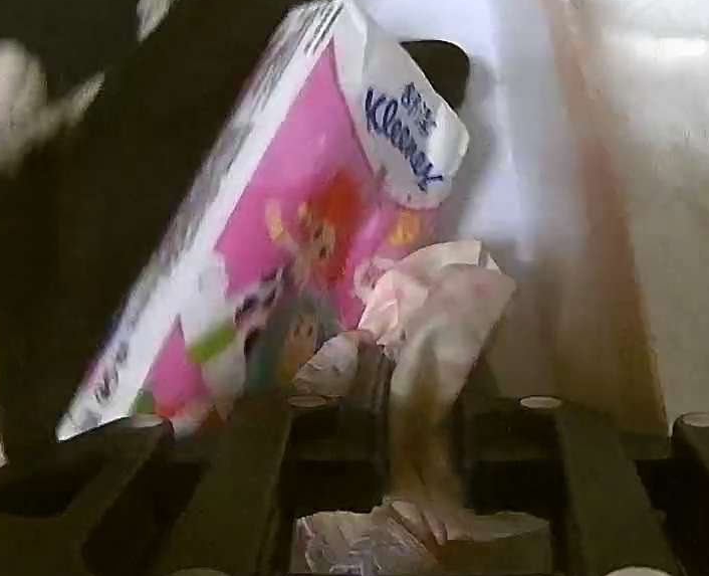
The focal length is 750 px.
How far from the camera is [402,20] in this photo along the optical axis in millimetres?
220

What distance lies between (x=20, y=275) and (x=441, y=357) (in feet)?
0.285

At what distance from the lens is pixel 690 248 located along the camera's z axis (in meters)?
0.187

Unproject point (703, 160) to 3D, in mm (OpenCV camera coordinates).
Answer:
(98, -34, 192)

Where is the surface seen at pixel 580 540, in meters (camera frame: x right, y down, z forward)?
(0.021, 0.024, 0.066)

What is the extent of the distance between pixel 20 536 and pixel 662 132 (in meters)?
0.191

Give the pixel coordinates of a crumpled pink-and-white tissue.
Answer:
(439, 306)

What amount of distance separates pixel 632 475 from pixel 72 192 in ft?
0.402

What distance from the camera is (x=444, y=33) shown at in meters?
0.217

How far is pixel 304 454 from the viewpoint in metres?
0.091

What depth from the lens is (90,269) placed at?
14.4 cm

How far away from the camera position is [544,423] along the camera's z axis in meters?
0.091

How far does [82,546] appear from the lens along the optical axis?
64mm

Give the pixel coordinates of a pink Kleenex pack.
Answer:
(300, 204)

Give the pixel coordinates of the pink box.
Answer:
[595, 153]

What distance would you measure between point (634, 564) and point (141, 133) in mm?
131

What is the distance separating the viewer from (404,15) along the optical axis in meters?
0.221
